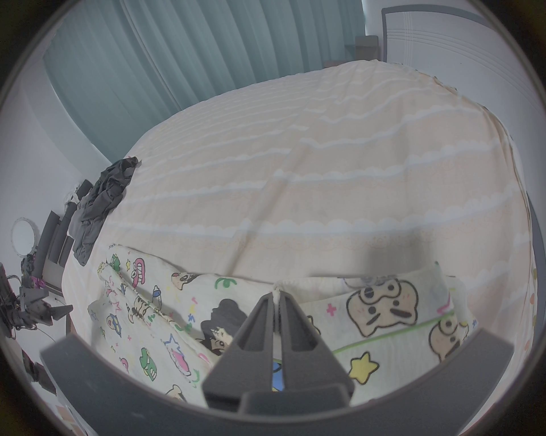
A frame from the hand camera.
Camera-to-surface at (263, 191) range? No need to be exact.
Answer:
around 20 centimeters
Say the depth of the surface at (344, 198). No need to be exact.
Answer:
around 16 centimeters
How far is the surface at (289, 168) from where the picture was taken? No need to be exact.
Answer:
around 21 centimeters
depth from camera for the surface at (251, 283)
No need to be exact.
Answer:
around 14 centimeters
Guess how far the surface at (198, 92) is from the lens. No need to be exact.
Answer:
around 98 centimeters
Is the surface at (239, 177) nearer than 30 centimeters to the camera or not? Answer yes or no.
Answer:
yes
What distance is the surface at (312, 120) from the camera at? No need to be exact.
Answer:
around 27 centimeters
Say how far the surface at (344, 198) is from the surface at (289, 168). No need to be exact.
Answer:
around 9 centimeters
